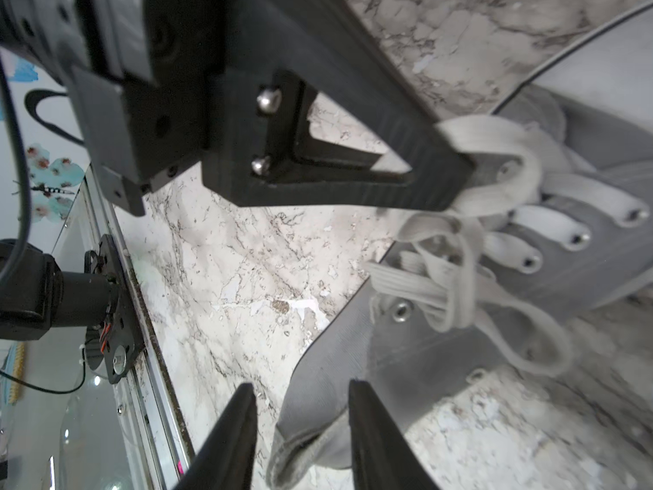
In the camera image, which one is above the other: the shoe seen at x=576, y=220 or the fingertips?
In the camera image, the shoe seen at x=576, y=220 is above the fingertips.

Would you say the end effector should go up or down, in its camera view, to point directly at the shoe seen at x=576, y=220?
In the picture, up.

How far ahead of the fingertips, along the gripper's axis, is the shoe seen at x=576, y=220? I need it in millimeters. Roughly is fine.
Close to 31 millimetres.

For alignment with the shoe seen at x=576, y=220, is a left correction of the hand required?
No

